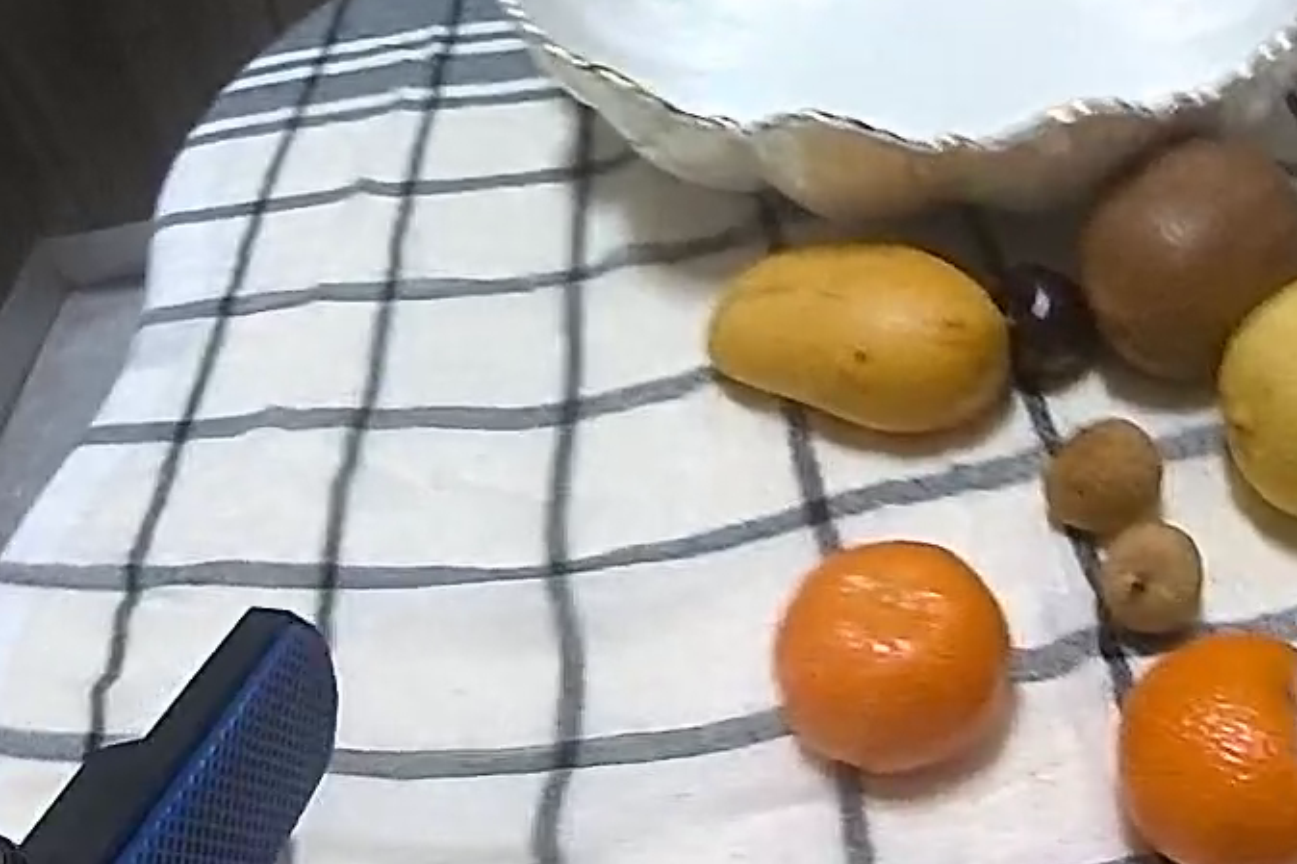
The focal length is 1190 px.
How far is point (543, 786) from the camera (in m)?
0.22
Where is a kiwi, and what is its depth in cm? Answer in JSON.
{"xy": [1199, 229], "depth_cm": 26.7}
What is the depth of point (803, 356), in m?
0.28
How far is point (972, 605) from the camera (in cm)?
21.2
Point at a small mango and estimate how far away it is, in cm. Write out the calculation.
Position in the image: (868, 333)
Edges: (730, 285), (1004, 376)
Apparent size = sqrt((1004 - 730)**2 + (376 - 285)**2) = 289 px
Physical size ~ 7.2 cm
Depth = focal length * physical size / apparent size = 1190 * 7.2 / 289 = 29.6 cm
